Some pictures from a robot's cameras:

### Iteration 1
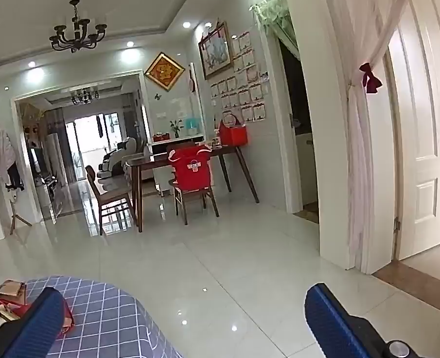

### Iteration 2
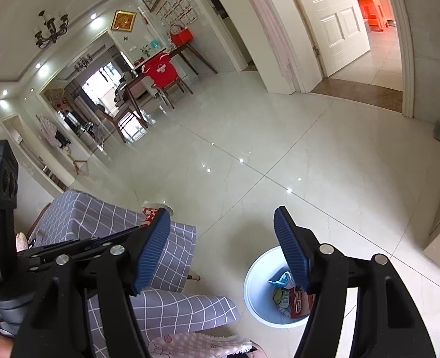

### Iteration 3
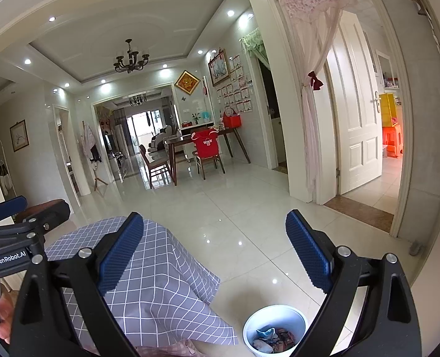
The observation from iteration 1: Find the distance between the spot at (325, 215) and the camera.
That's 1.9 m.
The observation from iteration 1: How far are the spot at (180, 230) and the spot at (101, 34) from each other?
Roughly 2.3 m in a straight line.
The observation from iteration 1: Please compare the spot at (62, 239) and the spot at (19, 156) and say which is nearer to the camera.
The nearer one is the spot at (62, 239).
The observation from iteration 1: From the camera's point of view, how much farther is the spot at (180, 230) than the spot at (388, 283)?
1.5 m more distance.
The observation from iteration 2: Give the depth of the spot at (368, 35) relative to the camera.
Estimated at 1.5 m.
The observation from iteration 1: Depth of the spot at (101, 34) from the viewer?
Depth: 2.9 m.
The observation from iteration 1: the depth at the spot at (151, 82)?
Looks like 4.6 m.
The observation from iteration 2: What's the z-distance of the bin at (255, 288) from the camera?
Roughly 0.6 m.
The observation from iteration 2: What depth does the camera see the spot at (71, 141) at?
Its depth is about 3.5 m.
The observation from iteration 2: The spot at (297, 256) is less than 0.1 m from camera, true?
yes
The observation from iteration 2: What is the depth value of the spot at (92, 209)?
Maybe 0.4 m.
